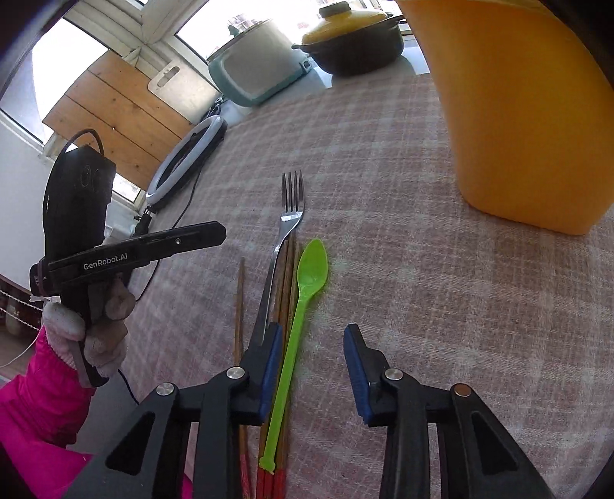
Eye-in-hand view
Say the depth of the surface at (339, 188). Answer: 7.5 inches
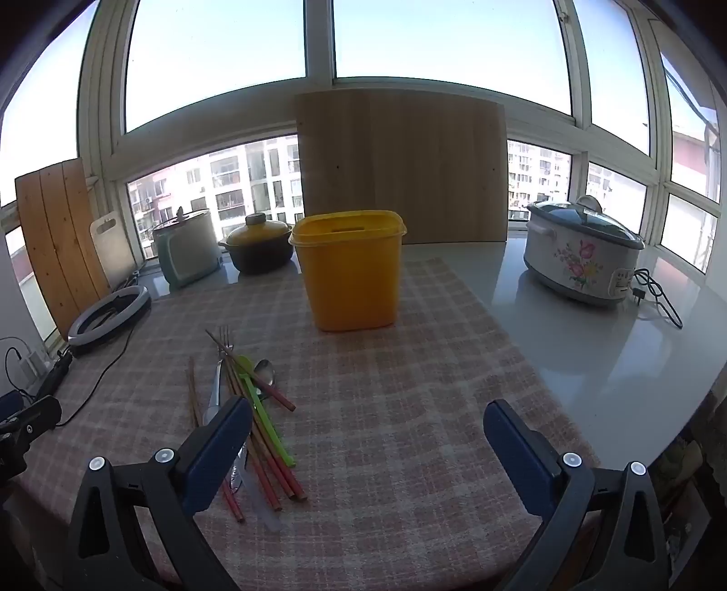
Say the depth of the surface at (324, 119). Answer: 21.1 inches
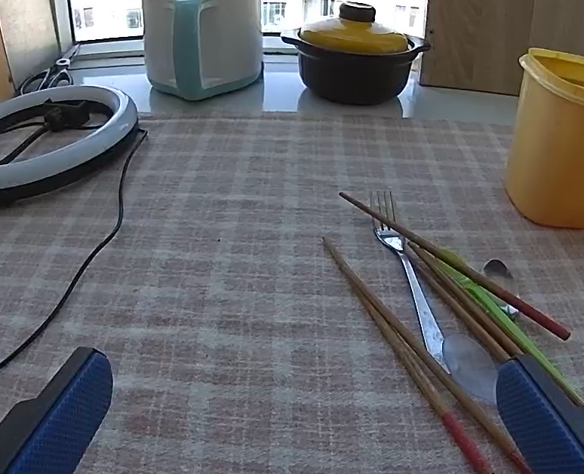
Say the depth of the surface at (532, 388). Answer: 3.4 inches
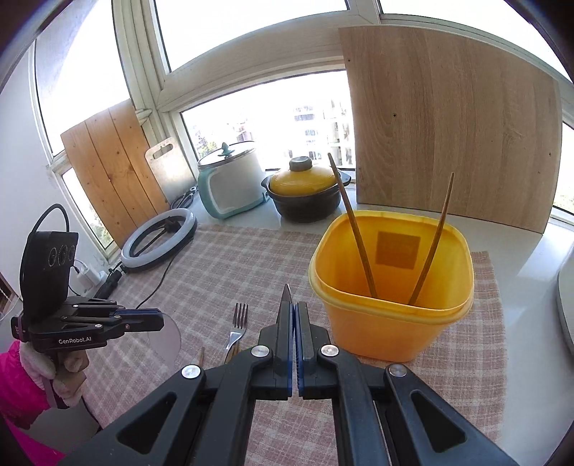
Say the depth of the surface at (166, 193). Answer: 26.9 inches
